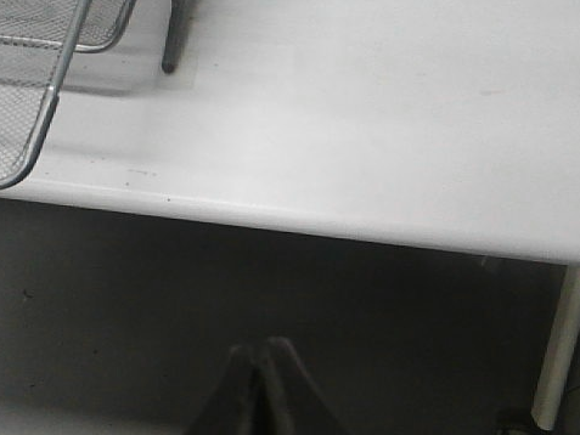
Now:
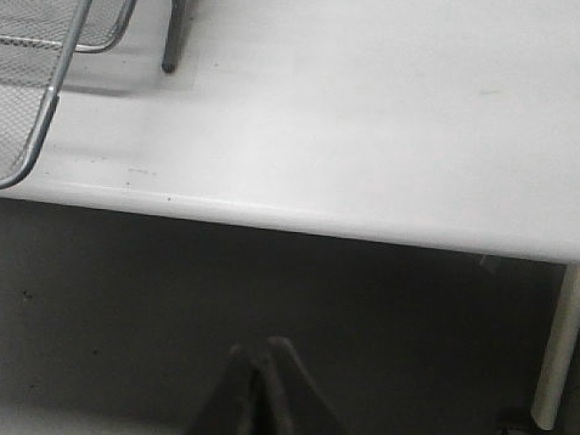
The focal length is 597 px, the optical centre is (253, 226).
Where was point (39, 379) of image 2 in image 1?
[39, 379]
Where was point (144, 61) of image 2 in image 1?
[143, 60]
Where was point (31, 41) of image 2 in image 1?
[30, 41]
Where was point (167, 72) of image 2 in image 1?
[166, 72]
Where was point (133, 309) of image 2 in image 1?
[132, 309]
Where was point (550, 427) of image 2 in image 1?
[550, 427]
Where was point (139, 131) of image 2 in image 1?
[138, 131]
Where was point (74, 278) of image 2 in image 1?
[74, 278]
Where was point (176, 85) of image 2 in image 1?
[176, 85]
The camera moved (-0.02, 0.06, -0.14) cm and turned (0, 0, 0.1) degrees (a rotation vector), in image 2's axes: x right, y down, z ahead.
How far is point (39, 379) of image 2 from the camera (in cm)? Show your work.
Match in image 1: (39, 379)
Lens distortion: small
Corrected for the turn = (39, 379) rotated by (0, 0, -0.1) degrees = (39, 379)
Parallax in x = 39 - 39 = 0 px, too small to triangulate
Depth ≈ 112.2 cm
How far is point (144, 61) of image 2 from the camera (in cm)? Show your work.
Match in image 1: (143, 60)
Lens distortion: small
Corrected for the turn = (143, 60) rotated by (0, 0, -0.1) degrees = (143, 60)
Parallax in x = 143 - 144 = -1 px, too small to triangulate
Depth ≈ 47.0 cm
